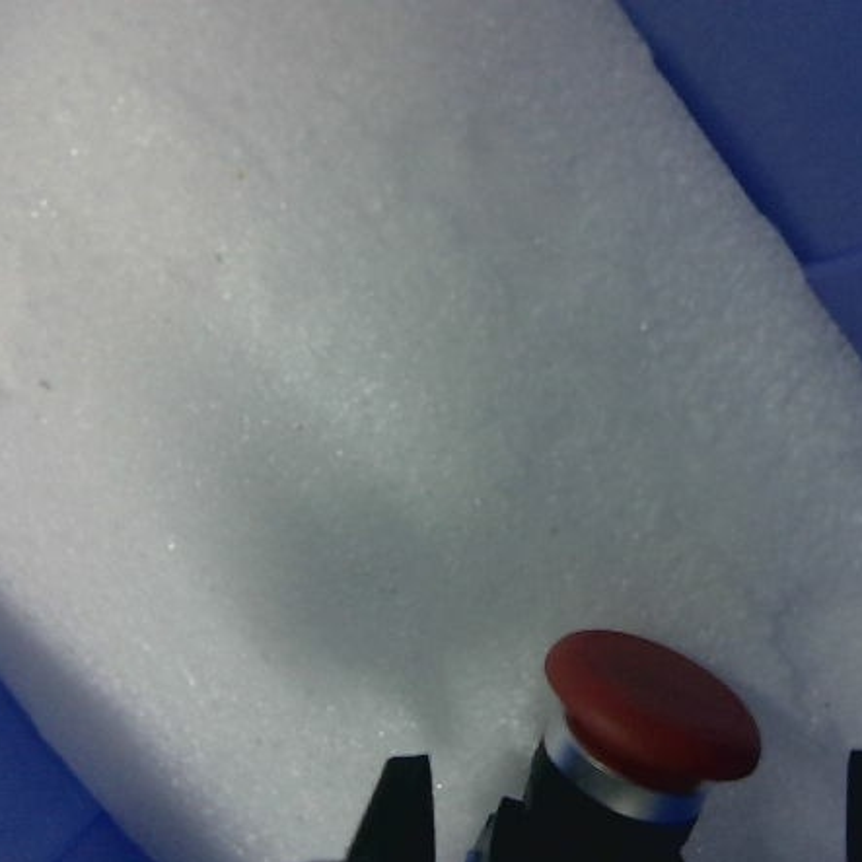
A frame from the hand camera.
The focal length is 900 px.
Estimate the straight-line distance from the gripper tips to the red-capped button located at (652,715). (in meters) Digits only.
0.026
